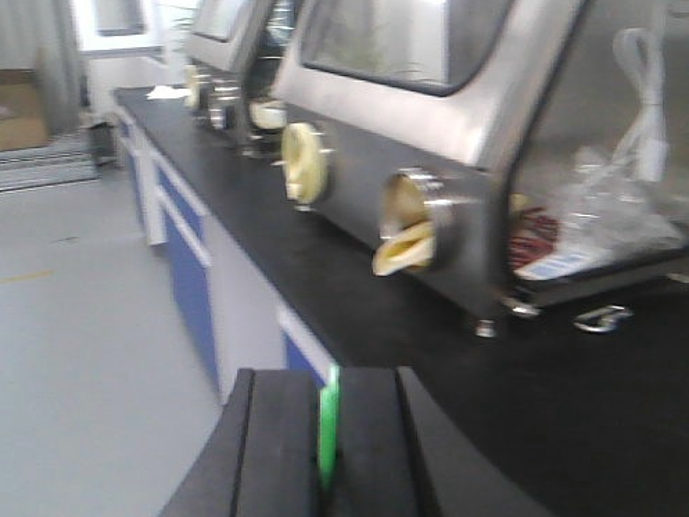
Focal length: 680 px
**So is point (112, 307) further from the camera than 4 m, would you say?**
No.

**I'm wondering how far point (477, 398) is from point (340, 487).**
Approx. 0.72 m.

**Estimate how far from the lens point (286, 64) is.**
Approx. 1.32 m.

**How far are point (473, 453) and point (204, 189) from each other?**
Approx. 1.57 m.

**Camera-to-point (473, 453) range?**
Approx. 0.10 m.

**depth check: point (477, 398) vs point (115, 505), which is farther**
Point (115, 505).

